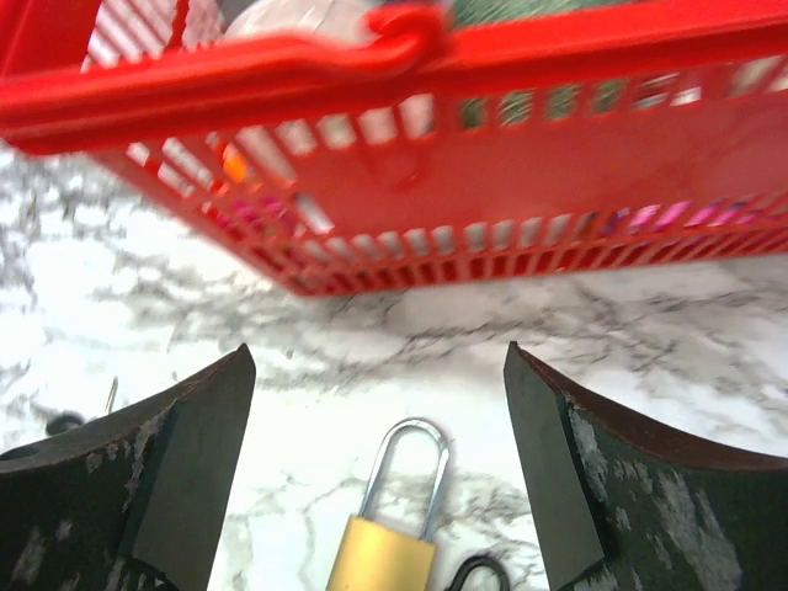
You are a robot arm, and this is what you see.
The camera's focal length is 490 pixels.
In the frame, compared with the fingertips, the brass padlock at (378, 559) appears lower.
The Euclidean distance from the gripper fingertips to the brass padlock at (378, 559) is 19.3 centimetres.
